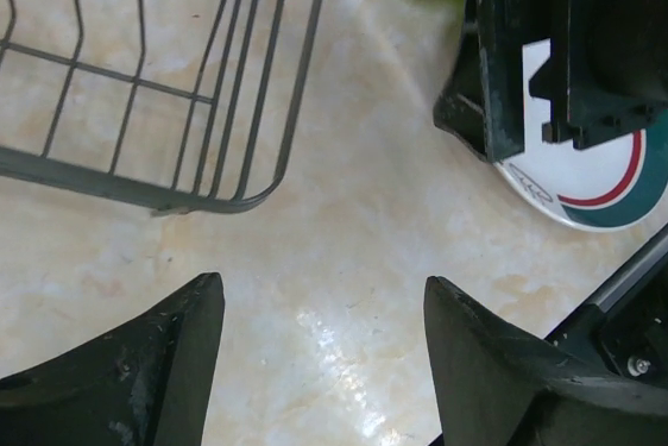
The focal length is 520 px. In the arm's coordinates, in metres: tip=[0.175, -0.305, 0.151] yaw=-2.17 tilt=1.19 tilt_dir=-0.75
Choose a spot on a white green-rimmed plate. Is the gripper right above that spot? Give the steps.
White green-rimmed plate: pixel (596, 187)
Where the gripper would land: (227, 328)
Error right in the picture ≈ 0.270 m
Error up in the picture ≈ 0.113 m
Picture right, in the arm's axes = (cos(yaw), sin(yaw)) = (cos(-2.17), sin(-2.17)) = (-0.564, -0.826)
Picture up, in the arm's axes = (-sin(yaw), cos(yaw)) = (0.826, -0.564)
Move = error right × picture right + error up × picture up = 0.270 × (-0.564, -0.826) + 0.113 × (0.826, -0.564) = (-0.059, -0.287) m
New position = tip + move = (0.175, -0.305) + (-0.059, -0.287) = (0.116, -0.592) m
Length of the move = √((-0.059)² + (-0.287)²) = 0.293 m
Lined up (within 0.02 m)? 0.293 ≥ 0.02, so no
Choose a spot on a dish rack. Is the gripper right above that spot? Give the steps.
Dish rack: pixel (218, 145)
Where the gripper would land: (227, 328)
Error right in the picture ≈ -0.011 m
Error up in the picture ≈ 0.101 m
Picture right, in the arm's axes = (cos(yaw), sin(yaw)) = (cos(-2.17), sin(-2.17)) = (-0.564, -0.826)
Picture up, in the arm's axes = (-sin(yaw), cos(yaw)) = (0.826, -0.564)
Move = error right × picture right + error up × picture up = -0.011 × (-0.564, -0.826) + 0.101 × (0.826, -0.564) = (0.090, -0.048) m
New position = tip + move = (0.175, -0.305) + (0.090, -0.048) = (0.265, -0.353) m
Length of the move = √(0.090² + (-0.048)²) = 0.102 m
Lined up (within 0.02 m)? 0.102 ≥ 0.02, so no
